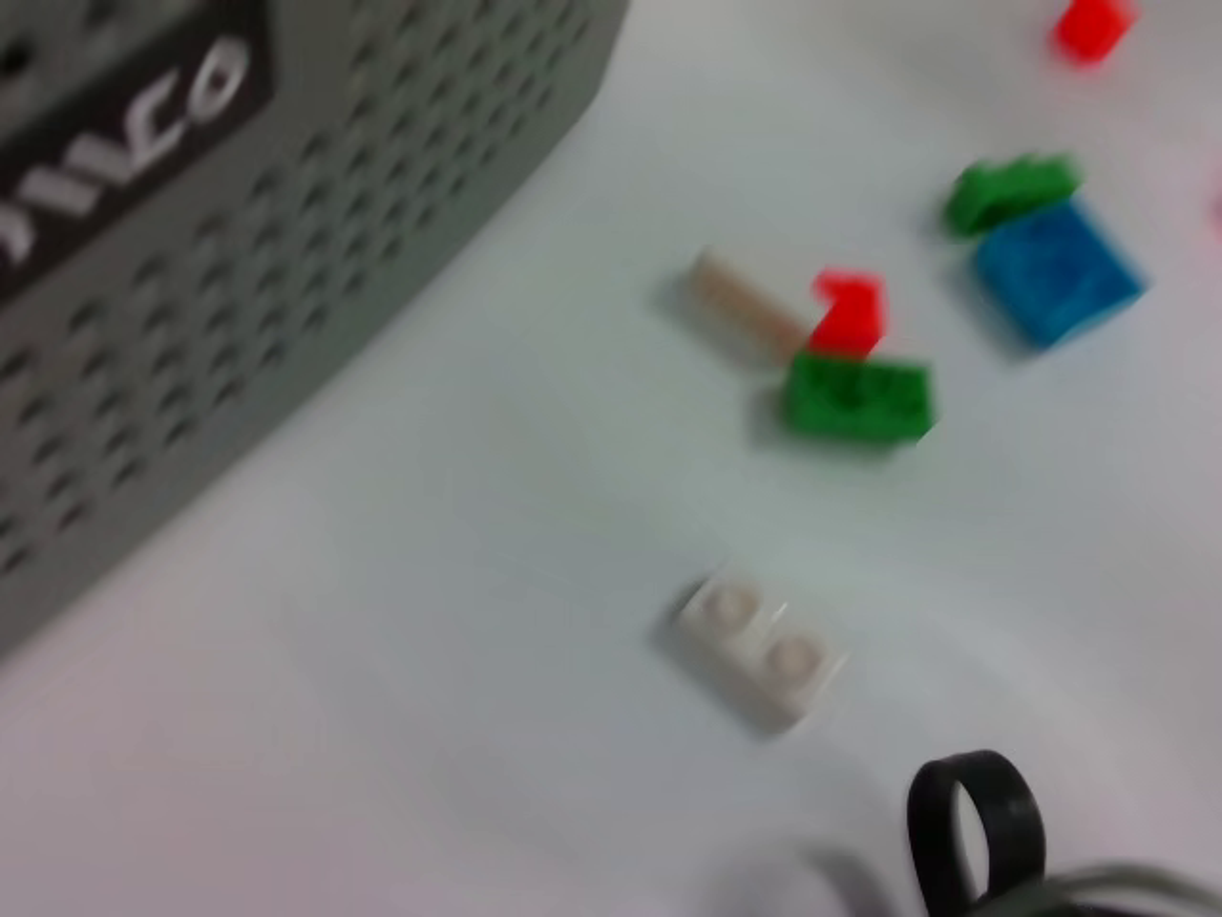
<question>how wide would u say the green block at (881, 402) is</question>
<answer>about 18 millimetres</answer>
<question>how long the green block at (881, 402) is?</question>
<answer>about 33 millimetres</answer>
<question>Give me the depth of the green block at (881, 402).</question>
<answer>about 261 millimetres</answer>
